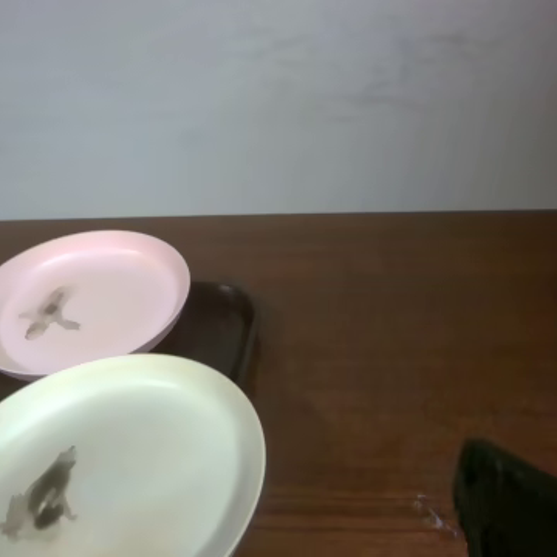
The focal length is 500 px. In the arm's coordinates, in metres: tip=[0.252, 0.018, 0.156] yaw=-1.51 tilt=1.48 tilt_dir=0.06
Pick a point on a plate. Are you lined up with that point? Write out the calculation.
Plate: at (78, 304)
Going straight down, the gripper lands: below the image
Gap right in the image: about -0.131 m
Gap up in the image: about 0.312 m
Image right, in the arm's axes = (cos(yaw), sin(yaw)) = (cos(-1.51), sin(-1.51)) = (0.061, -0.998)
Image up, in the arm's axes = (-sin(yaw), cos(yaw)) = (0.998, 0.061)
Move = gap right * image right + gap up * image up = -0.131 * (0.061, -0.998) + 0.312 * (0.998, 0.061) = (0.303, 0.150) m
Goal = tip + move = (0.252, 0.018) + (0.303, 0.150) = (0.555, 0.168) m
Length of the move = sqrt(0.303^2 + 0.150^2) = 0.338 m
Lined up (within 0.02 m)? 0.338 >= 0.02, so no
